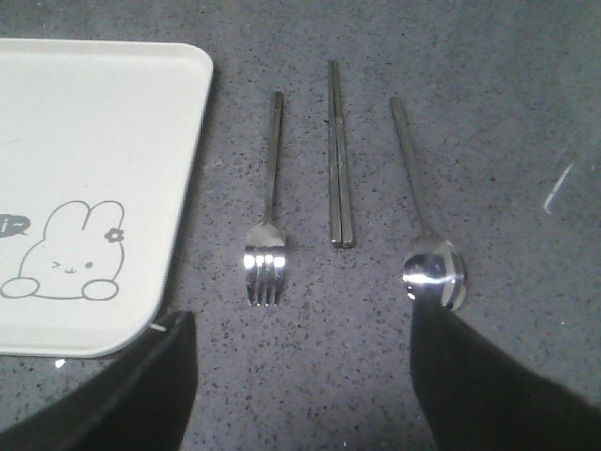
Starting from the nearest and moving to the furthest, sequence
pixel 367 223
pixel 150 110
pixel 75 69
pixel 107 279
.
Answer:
1. pixel 107 279
2. pixel 367 223
3. pixel 150 110
4. pixel 75 69

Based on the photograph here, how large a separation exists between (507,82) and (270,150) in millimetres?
205

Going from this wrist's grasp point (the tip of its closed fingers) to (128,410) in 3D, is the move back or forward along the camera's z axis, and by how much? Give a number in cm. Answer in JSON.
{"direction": "back", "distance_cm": 4.1}

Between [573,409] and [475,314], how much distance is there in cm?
20.3

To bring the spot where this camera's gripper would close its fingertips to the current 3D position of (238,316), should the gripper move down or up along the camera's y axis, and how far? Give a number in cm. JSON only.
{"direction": "down", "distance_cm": 2.5}

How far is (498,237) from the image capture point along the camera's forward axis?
0.292m

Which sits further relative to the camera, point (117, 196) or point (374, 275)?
point (117, 196)

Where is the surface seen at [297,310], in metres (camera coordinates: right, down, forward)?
(0.000, 0.055, 0.263)

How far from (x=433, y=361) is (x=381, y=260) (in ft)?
0.595

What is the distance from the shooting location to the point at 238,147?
33.7 centimetres

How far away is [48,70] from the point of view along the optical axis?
0.385 meters

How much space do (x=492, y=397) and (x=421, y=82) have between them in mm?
341

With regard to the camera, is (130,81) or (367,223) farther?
(130,81)

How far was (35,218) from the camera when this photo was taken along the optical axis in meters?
0.298

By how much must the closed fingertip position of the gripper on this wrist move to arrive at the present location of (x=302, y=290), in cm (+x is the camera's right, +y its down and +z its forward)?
(0.0, 1.3, 15.4)

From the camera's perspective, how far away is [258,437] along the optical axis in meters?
0.226

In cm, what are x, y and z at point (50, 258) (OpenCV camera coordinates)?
(-14.9, 2.7, 28.1)

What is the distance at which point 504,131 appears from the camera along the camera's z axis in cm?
34.6

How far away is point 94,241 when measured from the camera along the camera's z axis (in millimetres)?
288

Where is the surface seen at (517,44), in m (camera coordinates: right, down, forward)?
(0.192, -0.148, 0.407)

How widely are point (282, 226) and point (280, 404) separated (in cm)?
10.8

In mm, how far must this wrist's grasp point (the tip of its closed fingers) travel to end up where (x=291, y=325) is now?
145

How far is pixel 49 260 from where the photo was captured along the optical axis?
0.280 meters

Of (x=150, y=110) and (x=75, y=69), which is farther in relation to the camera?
(x=75, y=69)

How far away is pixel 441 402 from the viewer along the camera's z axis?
3.85 inches

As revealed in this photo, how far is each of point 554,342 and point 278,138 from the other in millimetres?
217

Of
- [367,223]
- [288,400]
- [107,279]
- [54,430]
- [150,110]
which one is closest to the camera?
[54,430]
